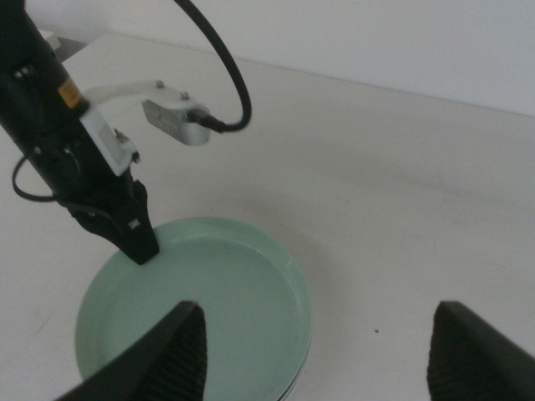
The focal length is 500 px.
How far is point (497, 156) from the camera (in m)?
0.552
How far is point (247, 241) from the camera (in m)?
0.471
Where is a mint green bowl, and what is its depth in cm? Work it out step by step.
Position in the image: (221, 266)
Edges: (89, 286), (310, 326)
Size in the image = √((310 - 89)² + (326 - 286)²) = 225 px
Actual size ≈ 19.1 cm
Depth = focal length × actual size / size in the image = 500 × 19.1 / 225 = 42.4 cm
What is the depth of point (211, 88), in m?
0.715
